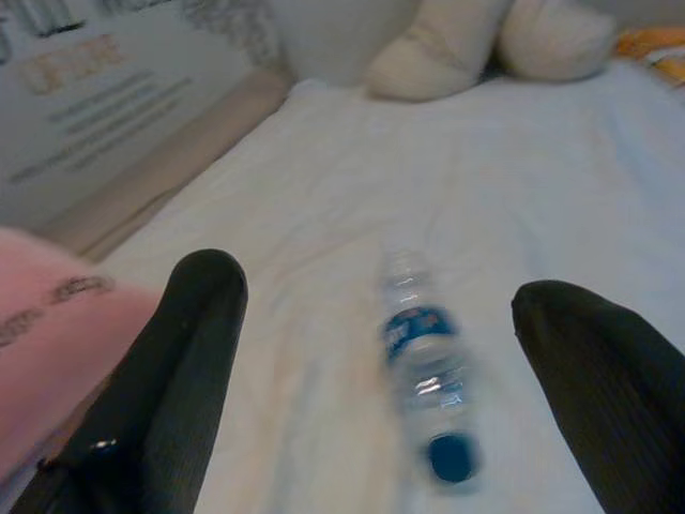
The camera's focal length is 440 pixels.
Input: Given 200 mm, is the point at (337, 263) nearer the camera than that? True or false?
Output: False
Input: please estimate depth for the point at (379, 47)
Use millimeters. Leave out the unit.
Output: 1043
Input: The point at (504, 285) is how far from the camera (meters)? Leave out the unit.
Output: 0.403
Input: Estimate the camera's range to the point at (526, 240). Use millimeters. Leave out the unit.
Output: 454
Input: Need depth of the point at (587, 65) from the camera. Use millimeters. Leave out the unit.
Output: 806
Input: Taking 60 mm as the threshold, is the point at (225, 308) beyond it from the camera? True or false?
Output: True
